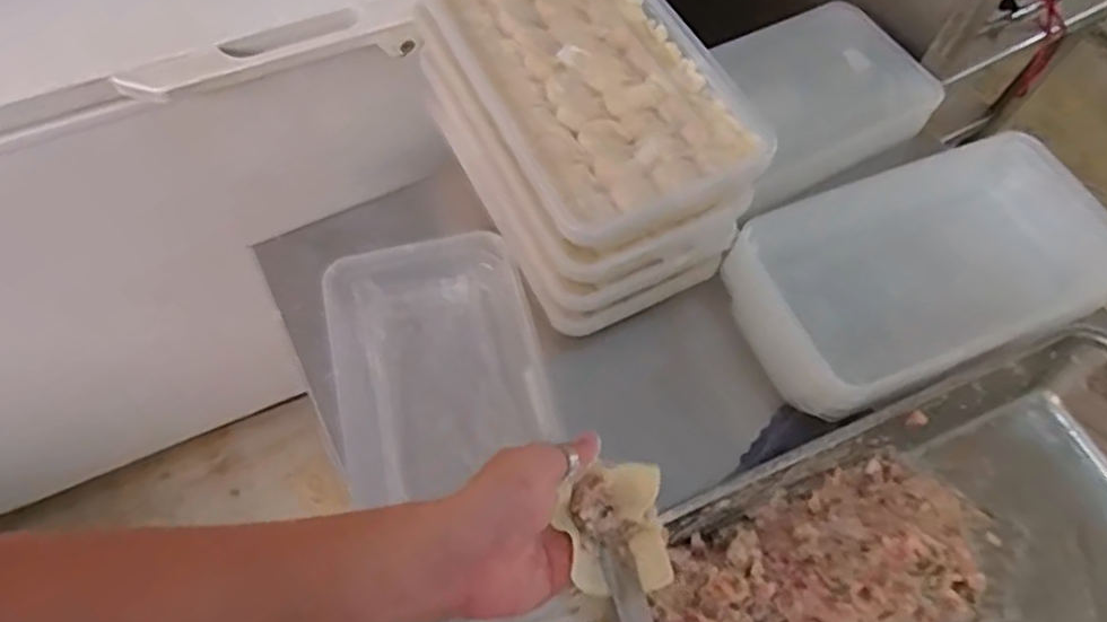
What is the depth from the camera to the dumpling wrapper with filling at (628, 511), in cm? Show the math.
Opposite edges: (602, 460), (602, 597)
Real span across the view ~ 8.8 cm
Span in pixels = 597 - 460 = 137 px
Focal length ~ 750 px
Distance = focal length * real span / span in pixels = 750 * 8.8 / 137 = 48.2 cm
